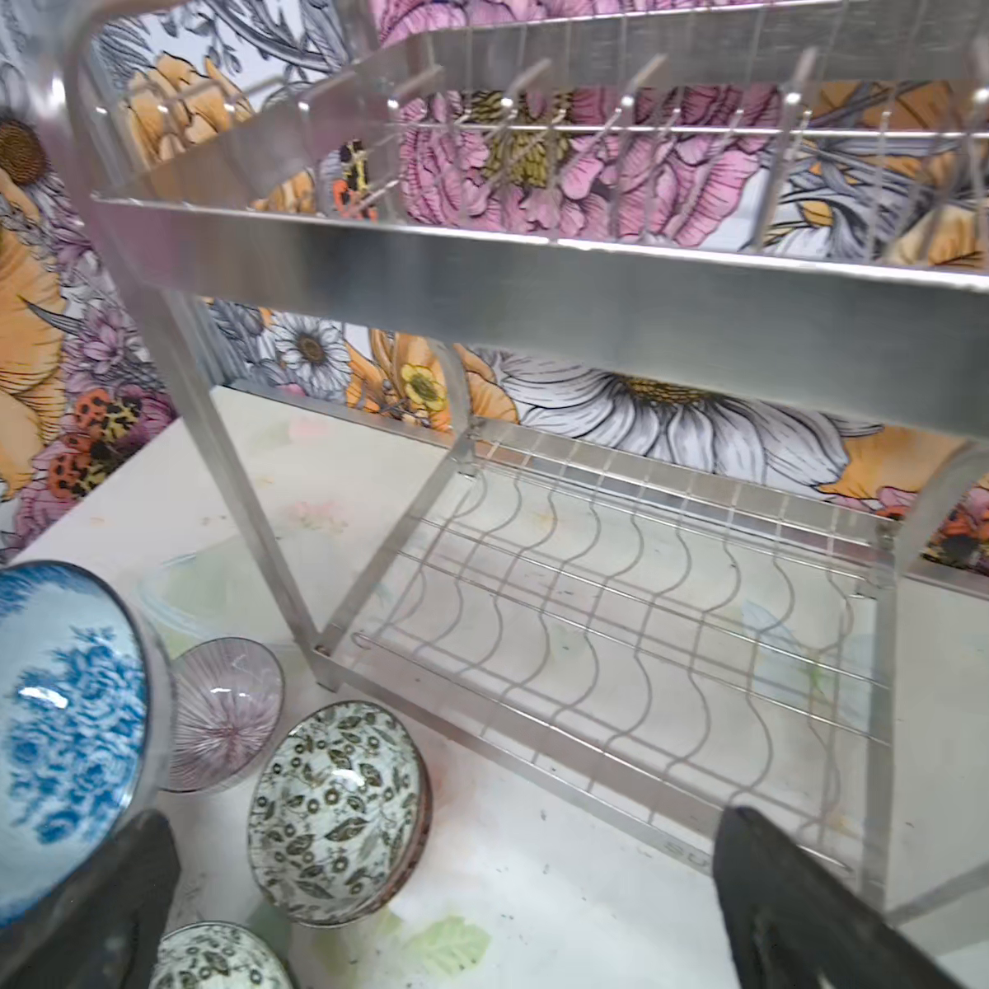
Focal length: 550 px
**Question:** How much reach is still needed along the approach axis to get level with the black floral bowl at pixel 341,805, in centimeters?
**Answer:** 20.2 cm along the approach axis.

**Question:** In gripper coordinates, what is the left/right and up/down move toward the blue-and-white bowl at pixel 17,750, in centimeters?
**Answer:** Aligning the claw with the blue-and-white bowl at pixel 17,750 in the gripper's frame takes 18.0 cm to the left and 9.9 cm down.

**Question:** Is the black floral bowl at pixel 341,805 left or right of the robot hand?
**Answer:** For the black floral bowl at pixel 341,805, it's left.

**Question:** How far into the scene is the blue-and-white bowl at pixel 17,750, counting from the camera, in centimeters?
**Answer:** Roughly 23.5 cm.

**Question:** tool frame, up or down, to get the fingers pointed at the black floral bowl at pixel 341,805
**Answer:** In the end effector's frame, pointing straight at the black floral bowl at pixel 341,805 requires the gripper to move down.

